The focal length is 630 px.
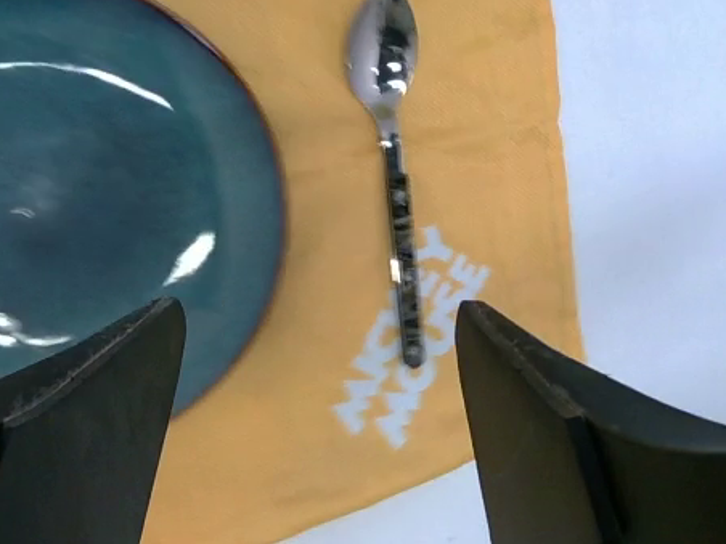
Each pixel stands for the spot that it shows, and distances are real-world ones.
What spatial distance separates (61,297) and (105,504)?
210mm

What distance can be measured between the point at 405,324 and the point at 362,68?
14.6cm

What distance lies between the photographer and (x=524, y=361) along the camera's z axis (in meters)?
0.102

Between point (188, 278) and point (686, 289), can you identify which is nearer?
point (188, 278)

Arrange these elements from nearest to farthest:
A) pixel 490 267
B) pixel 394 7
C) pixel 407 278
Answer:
1. pixel 394 7
2. pixel 407 278
3. pixel 490 267

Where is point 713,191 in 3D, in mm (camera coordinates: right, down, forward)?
(256, -59, 459)

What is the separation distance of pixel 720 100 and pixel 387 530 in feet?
1.231

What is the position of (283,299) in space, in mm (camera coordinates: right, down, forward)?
(-42, 14, 336)

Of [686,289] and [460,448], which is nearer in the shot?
[460,448]

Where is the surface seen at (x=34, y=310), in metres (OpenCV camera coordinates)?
(-0.150, 0.018, 0.282)

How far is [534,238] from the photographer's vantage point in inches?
15.62

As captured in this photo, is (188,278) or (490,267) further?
(490,267)

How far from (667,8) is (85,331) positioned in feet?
1.352

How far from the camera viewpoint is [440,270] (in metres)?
0.373

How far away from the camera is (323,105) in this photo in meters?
0.327

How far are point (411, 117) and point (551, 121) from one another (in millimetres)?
98

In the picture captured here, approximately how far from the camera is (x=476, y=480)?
1.349 ft

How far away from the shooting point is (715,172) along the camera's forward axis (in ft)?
1.499

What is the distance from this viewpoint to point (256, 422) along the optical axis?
34.1 centimetres

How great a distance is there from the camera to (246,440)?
0.340 meters

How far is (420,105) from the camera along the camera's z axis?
0.350m

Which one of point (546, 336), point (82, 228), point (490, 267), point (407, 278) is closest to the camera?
point (82, 228)

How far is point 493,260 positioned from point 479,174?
0.178 ft
